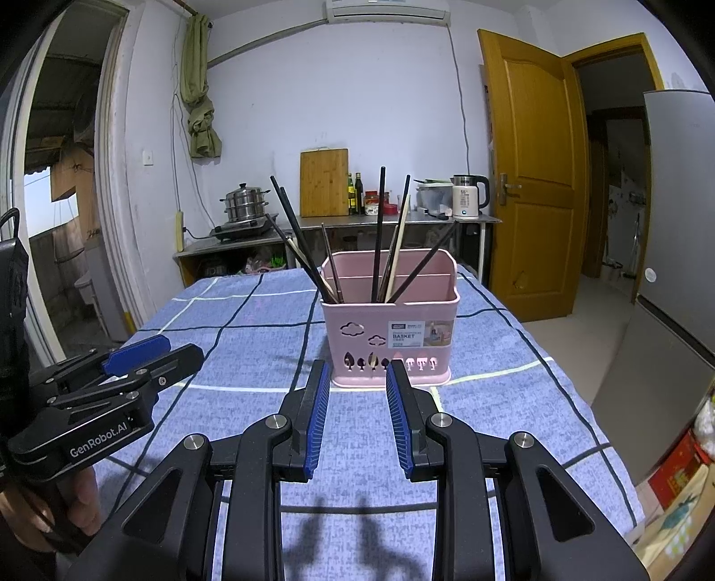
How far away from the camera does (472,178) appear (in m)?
1.222

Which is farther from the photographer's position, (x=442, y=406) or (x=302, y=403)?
(x=442, y=406)

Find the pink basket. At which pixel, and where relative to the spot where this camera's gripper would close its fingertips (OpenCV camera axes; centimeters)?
[389,331], offset (3.5, -0.5, 15.7)

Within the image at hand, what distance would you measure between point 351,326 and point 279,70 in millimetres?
1948

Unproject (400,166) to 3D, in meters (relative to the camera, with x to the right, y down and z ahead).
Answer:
(0.289, -0.860, 1.599)

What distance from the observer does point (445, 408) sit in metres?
0.271

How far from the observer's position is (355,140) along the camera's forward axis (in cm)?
154.0

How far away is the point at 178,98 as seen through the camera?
1.105m

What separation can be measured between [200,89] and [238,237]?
106.9cm

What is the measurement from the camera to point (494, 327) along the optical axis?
39.4 cm

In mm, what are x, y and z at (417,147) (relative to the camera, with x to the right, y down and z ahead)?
(403, -989, 1544)

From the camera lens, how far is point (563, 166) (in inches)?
47.79

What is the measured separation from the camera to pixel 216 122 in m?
1.436

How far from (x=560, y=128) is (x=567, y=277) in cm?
104.0

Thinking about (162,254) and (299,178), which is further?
(299,178)

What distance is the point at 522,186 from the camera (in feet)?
4.210

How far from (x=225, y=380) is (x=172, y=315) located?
0.317 metres

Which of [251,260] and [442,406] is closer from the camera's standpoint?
[442,406]
